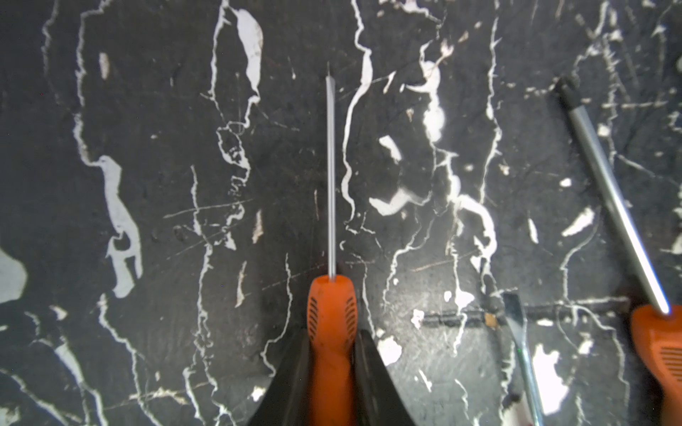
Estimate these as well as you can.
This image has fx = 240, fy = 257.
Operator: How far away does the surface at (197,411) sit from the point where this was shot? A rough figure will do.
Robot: 104 millimetres
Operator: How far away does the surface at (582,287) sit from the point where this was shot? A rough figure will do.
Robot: 105 millimetres
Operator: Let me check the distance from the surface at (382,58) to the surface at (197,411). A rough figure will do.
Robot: 158 millimetres
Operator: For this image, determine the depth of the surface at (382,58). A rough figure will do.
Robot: 93 millimetres
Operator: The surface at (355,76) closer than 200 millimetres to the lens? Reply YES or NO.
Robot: YES
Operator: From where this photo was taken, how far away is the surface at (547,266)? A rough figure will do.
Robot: 103 millimetres
